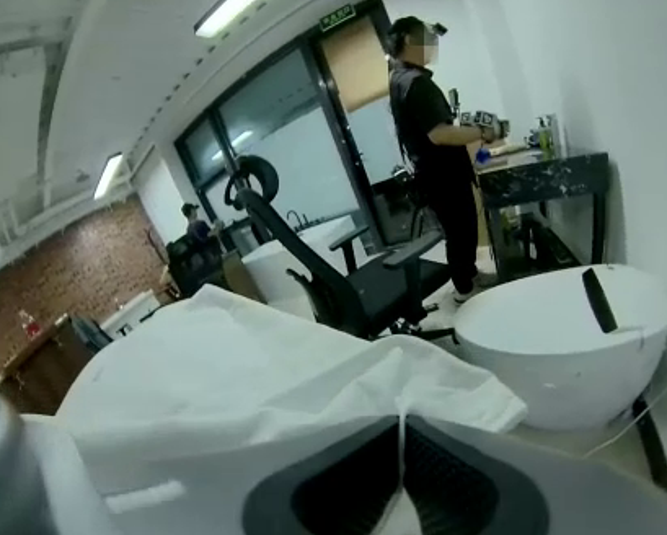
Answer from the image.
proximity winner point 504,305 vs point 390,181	point 504,305
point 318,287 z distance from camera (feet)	3.1
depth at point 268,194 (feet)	2.4
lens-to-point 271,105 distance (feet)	9.2
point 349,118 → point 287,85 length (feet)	2.9
